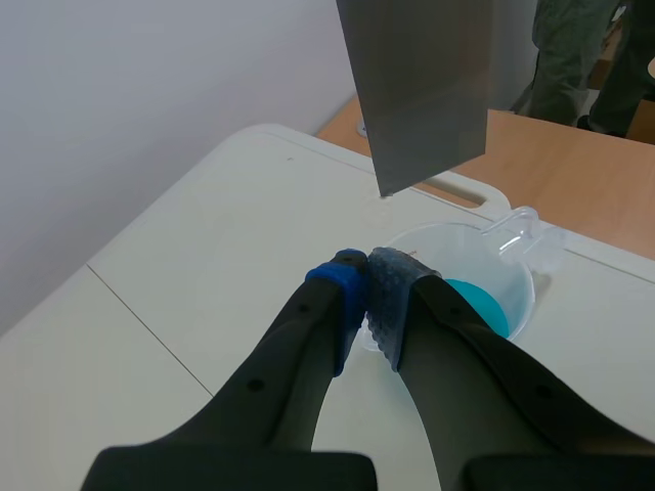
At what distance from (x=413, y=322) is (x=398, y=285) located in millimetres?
11

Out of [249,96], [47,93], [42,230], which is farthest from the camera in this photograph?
[249,96]

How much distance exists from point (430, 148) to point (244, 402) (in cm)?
11.6

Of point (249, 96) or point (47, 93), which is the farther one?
point (249, 96)

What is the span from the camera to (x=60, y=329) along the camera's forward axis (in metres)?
0.390

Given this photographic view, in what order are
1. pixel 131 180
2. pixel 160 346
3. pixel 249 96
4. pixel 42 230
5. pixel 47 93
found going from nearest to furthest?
pixel 160 346
pixel 47 93
pixel 42 230
pixel 131 180
pixel 249 96

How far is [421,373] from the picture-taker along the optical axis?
0.322 feet

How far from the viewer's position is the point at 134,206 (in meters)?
0.599

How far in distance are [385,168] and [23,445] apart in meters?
0.375

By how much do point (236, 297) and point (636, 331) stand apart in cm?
30.0

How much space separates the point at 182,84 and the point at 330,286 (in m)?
0.582

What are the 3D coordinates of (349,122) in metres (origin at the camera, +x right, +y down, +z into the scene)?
(0.038, -0.272, 0.832)

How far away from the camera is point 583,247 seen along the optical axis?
0.994 feet

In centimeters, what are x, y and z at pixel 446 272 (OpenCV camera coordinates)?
(8.1, 1.3, 28.2)

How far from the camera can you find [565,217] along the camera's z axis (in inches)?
22.62

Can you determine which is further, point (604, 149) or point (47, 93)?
point (604, 149)

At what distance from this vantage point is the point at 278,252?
37.8 centimetres

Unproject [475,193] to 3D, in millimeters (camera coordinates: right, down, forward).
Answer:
(135, -56, 377)

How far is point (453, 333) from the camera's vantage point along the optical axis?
0.269ft

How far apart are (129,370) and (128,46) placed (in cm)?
41.0

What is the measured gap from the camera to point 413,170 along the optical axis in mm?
153

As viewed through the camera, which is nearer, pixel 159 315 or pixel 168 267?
pixel 159 315

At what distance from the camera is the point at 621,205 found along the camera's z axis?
22.14 inches
